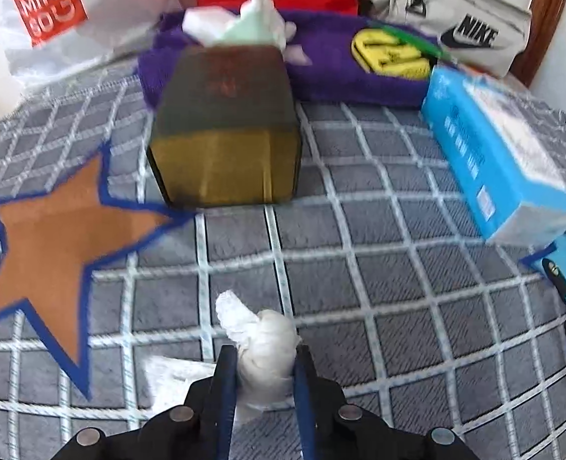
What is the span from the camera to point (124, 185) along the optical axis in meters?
0.195

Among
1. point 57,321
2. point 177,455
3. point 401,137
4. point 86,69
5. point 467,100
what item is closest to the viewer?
point 177,455

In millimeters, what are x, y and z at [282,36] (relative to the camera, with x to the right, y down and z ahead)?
(3, -210, 284)

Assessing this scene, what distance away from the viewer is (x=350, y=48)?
339 millimetres

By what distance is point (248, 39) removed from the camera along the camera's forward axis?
252 millimetres

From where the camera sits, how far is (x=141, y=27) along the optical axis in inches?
11.51

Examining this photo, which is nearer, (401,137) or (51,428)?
(51,428)

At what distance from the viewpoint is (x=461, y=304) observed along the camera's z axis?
0.162 meters

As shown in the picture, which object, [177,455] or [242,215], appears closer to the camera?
[177,455]

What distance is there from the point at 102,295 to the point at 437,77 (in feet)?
1.002

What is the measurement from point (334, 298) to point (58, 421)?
0.169 m

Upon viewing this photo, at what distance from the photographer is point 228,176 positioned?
169 mm

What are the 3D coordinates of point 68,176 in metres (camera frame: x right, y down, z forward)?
(-0.169, -0.049, 0.200)

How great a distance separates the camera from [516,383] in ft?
0.445

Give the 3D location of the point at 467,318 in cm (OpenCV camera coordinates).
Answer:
(11.3, 4.9, 15.7)

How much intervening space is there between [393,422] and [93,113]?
13.73 inches

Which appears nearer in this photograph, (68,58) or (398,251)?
(398,251)

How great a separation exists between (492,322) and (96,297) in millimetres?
240

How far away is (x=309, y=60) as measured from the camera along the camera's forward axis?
0.305 meters

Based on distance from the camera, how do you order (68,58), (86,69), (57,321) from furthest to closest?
(86,69)
(68,58)
(57,321)

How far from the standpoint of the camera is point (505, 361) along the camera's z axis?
143 millimetres

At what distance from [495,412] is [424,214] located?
0.139 meters
